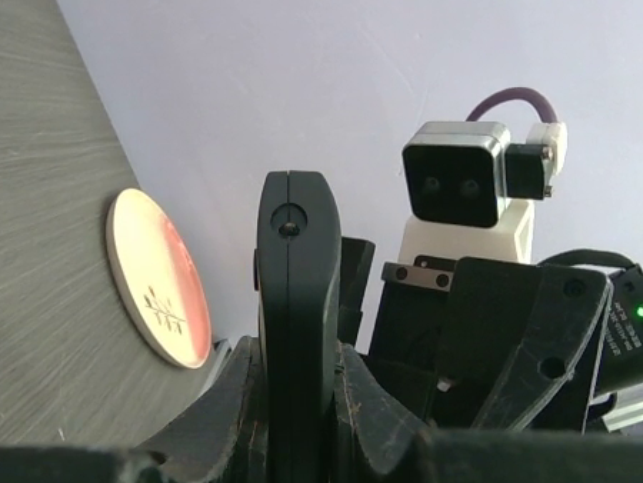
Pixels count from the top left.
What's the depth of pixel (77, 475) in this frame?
about 3.2cm
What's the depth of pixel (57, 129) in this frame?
about 53.1cm
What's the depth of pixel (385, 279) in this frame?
about 26.2cm
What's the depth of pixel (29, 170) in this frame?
about 45.5cm
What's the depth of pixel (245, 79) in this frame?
about 70.1cm
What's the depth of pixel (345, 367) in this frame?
about 11.6cm
